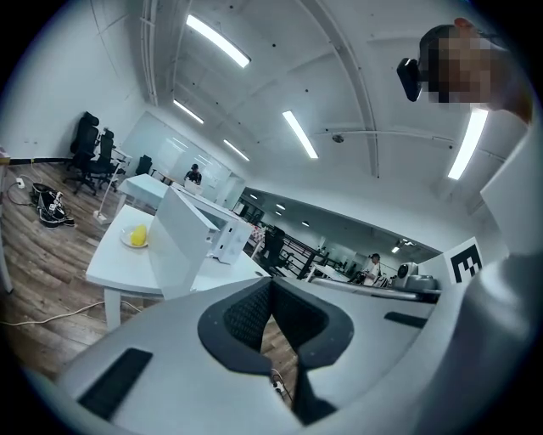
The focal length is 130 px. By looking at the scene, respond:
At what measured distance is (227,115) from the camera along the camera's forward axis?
3934 millimetres

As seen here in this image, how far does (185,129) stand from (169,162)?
1.448 m

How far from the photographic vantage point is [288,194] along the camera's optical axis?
14.396 feet

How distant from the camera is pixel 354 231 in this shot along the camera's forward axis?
478.4cm

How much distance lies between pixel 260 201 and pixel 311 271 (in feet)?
13.587

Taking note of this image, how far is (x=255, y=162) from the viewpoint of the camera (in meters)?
5.913

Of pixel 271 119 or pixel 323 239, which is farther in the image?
pixel 323 239

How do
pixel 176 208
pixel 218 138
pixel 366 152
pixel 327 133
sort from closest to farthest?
pixel 176 208 → pixel 327 133 → pixel 366 152 → pixel 218 138

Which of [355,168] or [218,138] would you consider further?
[218,138]

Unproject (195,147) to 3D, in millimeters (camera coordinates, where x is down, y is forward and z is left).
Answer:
(-2756, 4412, 3050)

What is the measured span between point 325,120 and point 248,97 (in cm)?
220.6

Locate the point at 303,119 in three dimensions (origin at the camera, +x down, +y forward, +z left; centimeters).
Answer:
(-239.2, 271.0, -81.0)

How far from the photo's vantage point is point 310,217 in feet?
17.927

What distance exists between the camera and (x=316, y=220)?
5.350 m

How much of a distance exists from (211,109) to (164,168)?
2804 millimetres

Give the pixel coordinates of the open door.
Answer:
[181, 243]

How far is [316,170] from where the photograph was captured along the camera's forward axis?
3.922 m

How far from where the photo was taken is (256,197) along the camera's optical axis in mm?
6206
